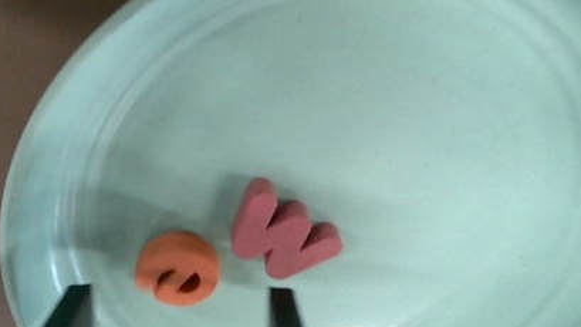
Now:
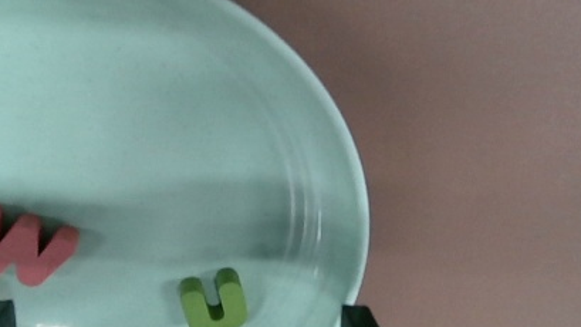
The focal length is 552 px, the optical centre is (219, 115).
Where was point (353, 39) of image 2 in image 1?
out of view
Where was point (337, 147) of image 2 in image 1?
out of view
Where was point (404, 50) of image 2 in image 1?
out of view
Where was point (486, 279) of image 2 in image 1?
out of view
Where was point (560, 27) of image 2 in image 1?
out of view
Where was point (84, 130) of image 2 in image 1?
[401, 128]
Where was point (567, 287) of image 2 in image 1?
out of view
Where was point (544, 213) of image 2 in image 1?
out of view
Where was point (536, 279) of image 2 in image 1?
out of view
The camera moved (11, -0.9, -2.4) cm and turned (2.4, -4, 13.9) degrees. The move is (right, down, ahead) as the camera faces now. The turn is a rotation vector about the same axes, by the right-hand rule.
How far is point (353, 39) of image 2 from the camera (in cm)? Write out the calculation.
In image 1: out of view, so can't triangulate
Depth by eye ≈ 18.1 cm
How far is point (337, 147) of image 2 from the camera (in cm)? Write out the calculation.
In image 1: out of view, so can't triangulate
Depth by eye ≈ 16.9 cm
